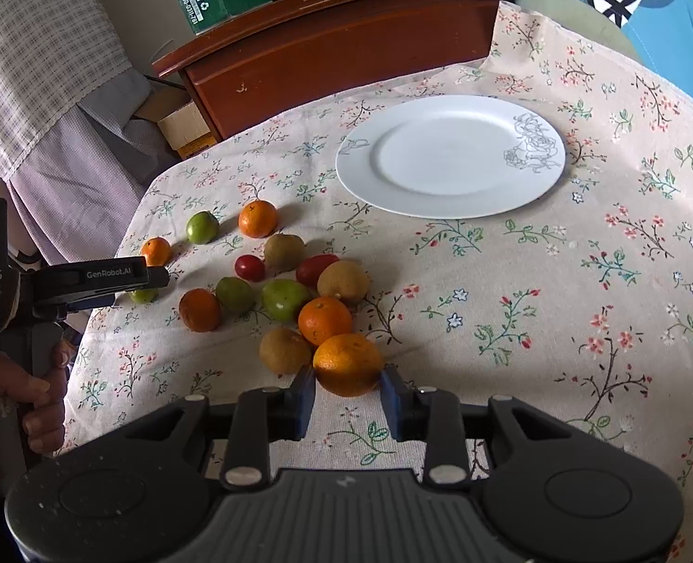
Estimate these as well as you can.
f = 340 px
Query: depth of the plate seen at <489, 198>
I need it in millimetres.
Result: approximately 228 mm
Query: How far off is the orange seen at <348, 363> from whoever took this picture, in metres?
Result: approximately 0.137 m
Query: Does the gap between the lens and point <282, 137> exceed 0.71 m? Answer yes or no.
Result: no
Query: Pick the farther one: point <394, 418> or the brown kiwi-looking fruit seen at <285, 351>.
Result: the brown kiwi-looking fruit seen at <285, 351>
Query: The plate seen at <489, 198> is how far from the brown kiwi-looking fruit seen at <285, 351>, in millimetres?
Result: approximately 173 mm
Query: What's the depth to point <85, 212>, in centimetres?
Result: approximately 52.3 cm
